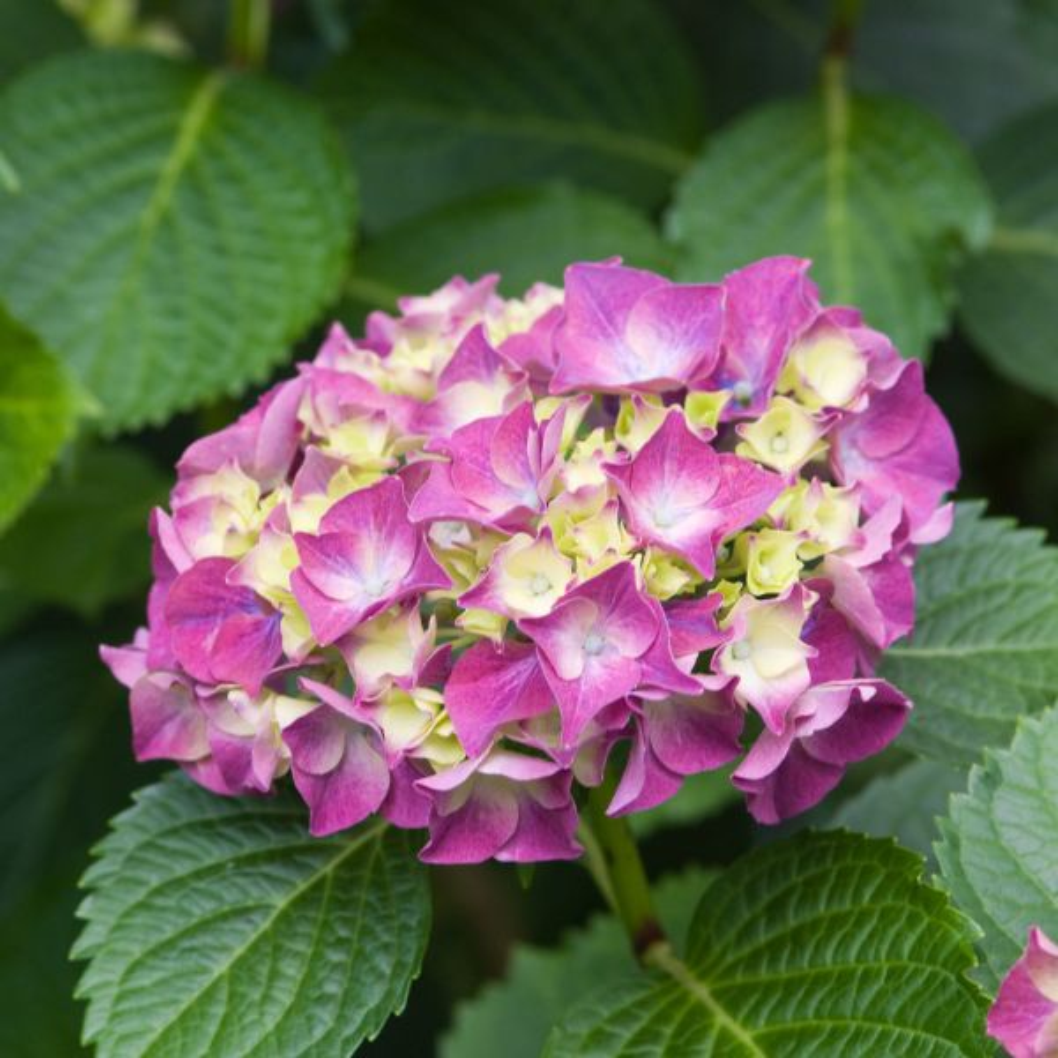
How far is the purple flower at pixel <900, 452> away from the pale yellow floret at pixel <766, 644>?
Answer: 0.057 metres
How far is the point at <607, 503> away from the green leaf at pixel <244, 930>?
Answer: 0.106 metres
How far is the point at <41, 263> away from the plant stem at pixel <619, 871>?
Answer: 0.247 metres
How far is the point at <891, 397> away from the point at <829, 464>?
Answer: 0.017 metres
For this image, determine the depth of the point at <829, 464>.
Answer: 0.455 metres
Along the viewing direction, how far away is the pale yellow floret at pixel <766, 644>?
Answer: 0.422 metres
